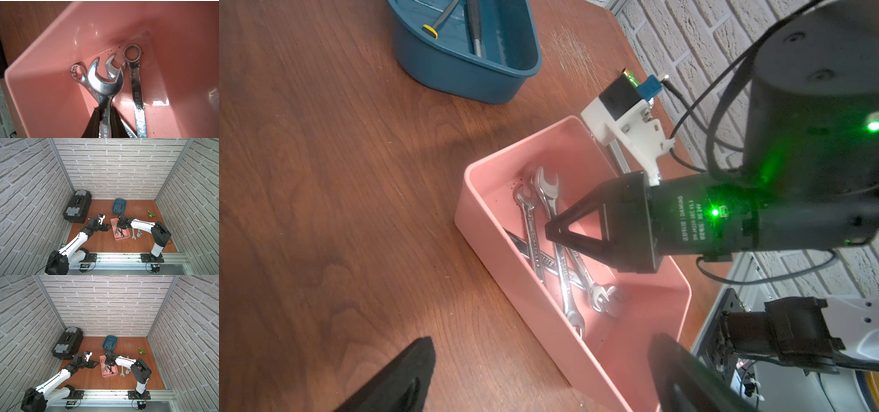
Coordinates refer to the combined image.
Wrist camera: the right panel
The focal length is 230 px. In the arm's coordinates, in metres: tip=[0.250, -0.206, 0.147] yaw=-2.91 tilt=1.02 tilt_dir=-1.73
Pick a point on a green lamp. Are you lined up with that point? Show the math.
Green lamp: pixel (715, 213)
Spot straight below the gripper: (464, 331)
Error right in the picture ≈ 0.119 m
Error up in the picture ≈ 0.069 m
Picture right, in the arm's axes = (cos(yaw), sin(yaw)) = (cos(-2.91), sin(-2.91)) = (-0.973, -0.230)
Picture up, in the arm's axes = (-sin(yaw), cos(yaw)) = (0.230, -0.973)
Move = error right × picture right + error up × picture up = 0.119 × (-0.973, -0.230) + 0.069 × (0.230, -0.973) = (-0.100, -0.095) m
Target = tip + move = (0.250, -0.206) + (-0.100, -0.095) = (0.150, -0.301) m
Distance to move = √((-0.100)² + (-0.095)²) = 0.138 m
Lined up (within 0.02 m)? 0.138 ≥ 0.02, so no
